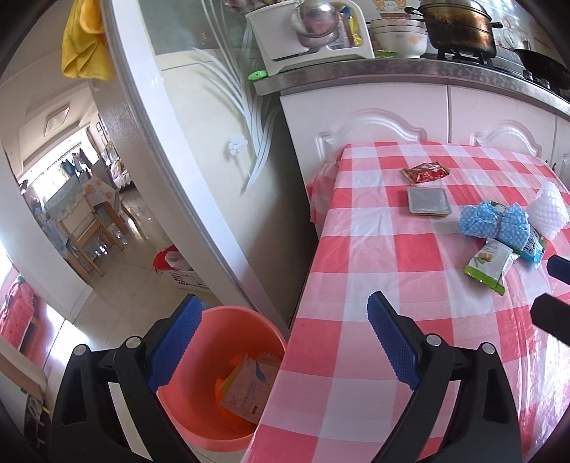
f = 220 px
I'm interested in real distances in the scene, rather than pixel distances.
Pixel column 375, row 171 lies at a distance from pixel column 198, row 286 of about 0.976 m.
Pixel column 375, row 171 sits 0.361 m from the camera.
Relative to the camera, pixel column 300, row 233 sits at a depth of 0.835 m.
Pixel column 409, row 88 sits 0.337 m from the camera.
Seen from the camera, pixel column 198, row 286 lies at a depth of 1.027 m.
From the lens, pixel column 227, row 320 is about 0.325 m away.
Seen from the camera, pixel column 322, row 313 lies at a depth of 0.206 m.
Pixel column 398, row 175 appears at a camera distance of 0.334 m.
